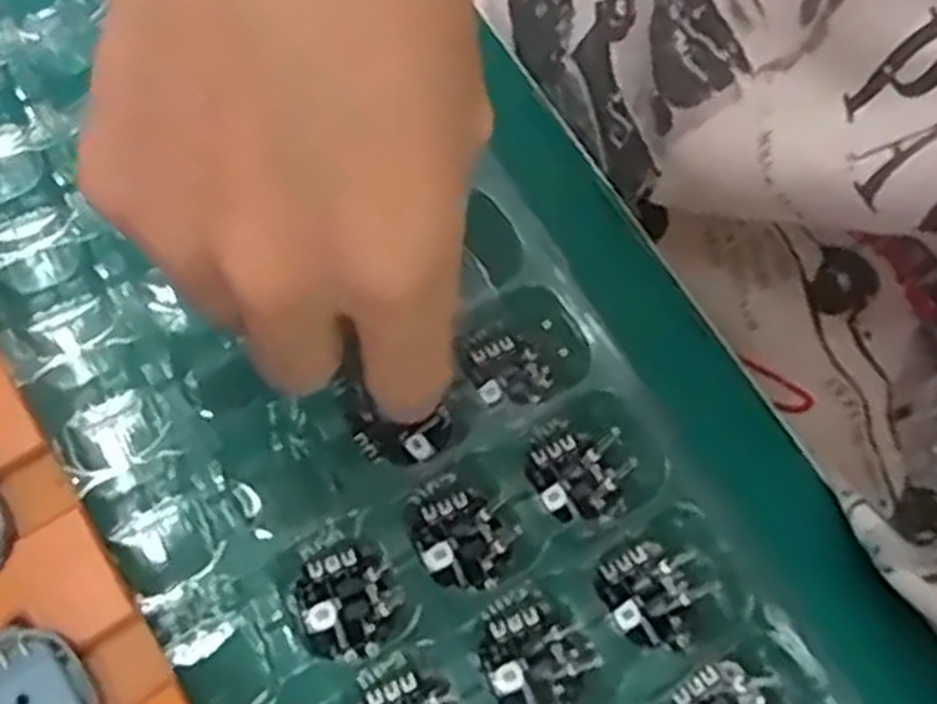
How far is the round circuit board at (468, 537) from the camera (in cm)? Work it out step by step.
Opposite edges: (410, 537), (515, 537)
Physical size ≈ 2.6 cm
Size in the image = 515 - 410 = 105 px
Focal length ≈ 990 px
Depth = focal length · physical size / size in the image = 990 · 2.6 / 105 = 24.5 cm
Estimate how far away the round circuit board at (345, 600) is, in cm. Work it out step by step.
Opposite edges: (345, 540), (345, 660)
Physical size ≈ 2.8 cm
Size in the image = 660 - 540 = 120 px
Depth = focal length · physical size / size in the image = 990 · 2.8 / 120 = 23.1 cm
